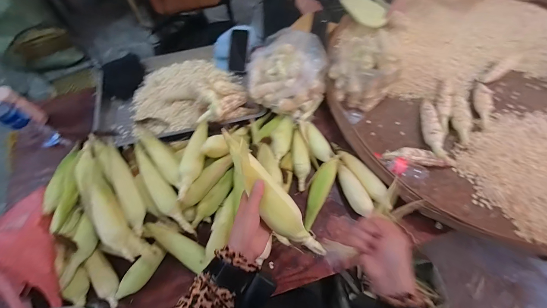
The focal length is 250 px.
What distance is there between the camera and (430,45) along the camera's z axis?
1.004 meters

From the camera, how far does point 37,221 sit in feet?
2.300

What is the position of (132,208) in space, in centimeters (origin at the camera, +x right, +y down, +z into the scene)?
(-36.6, 14.1, 65.9)

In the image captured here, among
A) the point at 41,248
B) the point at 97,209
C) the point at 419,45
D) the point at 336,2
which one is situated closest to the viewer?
the point at 97,209

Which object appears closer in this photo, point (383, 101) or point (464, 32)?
point (383, 101)

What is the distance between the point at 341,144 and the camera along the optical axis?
915 millimetres

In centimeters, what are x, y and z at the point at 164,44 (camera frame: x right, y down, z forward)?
(-61.4, -61.7, 143.5)

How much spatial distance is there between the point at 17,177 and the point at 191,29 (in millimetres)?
1086

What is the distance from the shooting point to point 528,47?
1.036m

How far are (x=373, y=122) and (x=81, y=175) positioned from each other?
93.4 centimetres

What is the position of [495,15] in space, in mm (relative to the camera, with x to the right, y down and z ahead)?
(996, -622, 1141)

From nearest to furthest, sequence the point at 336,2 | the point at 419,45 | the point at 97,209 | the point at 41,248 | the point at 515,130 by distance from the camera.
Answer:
the point at 97,209, the point at 41,248, the point at 515,130, the point at 419,45, the point at 336,2

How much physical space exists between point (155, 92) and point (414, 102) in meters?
0.969

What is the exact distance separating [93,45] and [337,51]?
2038 millimetres

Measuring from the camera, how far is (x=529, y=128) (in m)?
0.870

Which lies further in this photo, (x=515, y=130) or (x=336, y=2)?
(x=336, y=2)

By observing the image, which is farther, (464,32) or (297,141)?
(464,32)

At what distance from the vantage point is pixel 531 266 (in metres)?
1.228

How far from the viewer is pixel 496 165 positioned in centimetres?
81.9

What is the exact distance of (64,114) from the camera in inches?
39.58

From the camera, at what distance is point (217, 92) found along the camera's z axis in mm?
828

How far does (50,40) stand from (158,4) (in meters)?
0.810

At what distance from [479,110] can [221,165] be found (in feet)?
3.009
